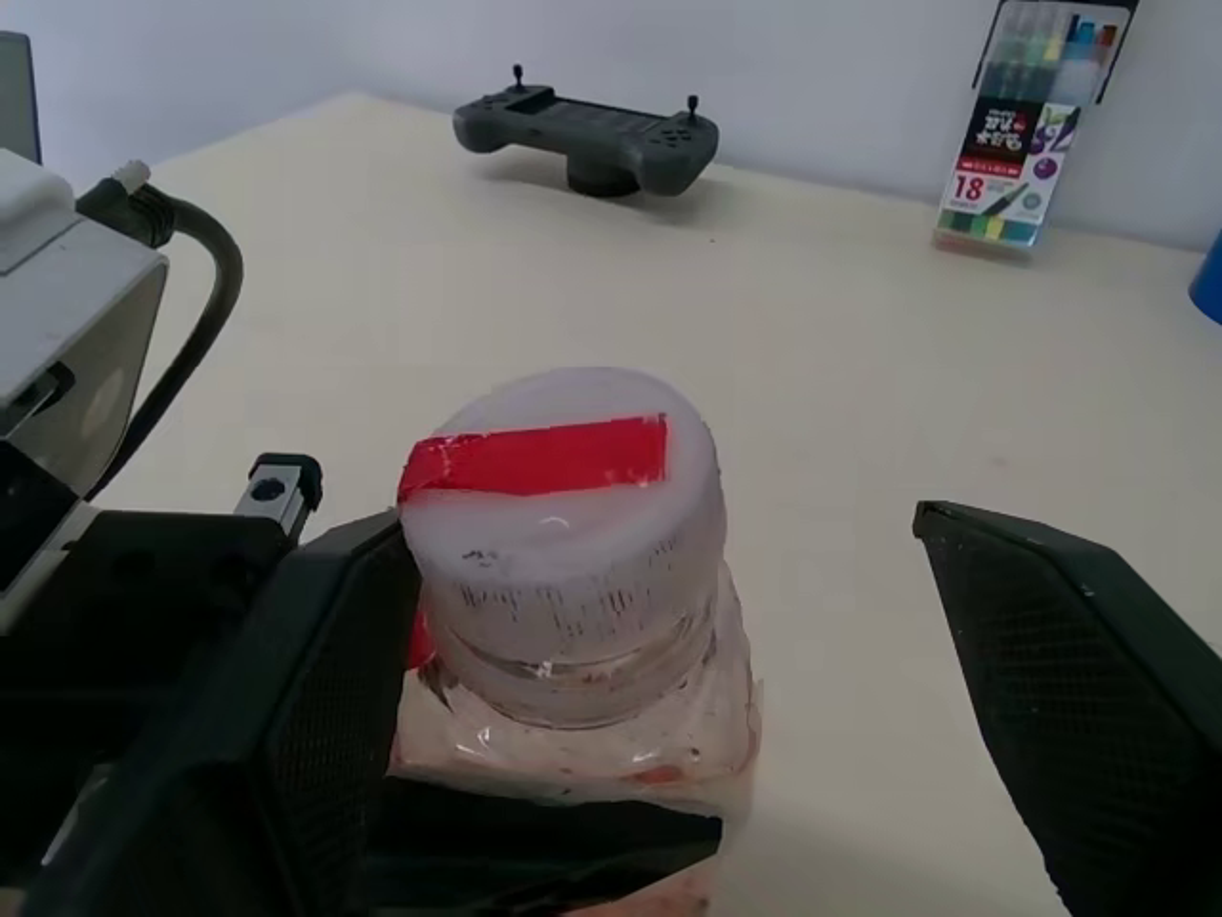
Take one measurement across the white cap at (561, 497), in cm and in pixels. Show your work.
Real size ≈ 4.6 cm
Opposite edges: (529, 377), (619, 714)
Size in pixels = sqrt((619 - 529)^2 + (714 - 377)^2) = 349 px
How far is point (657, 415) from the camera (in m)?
0.094
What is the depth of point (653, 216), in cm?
57.4
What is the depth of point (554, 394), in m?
0.099
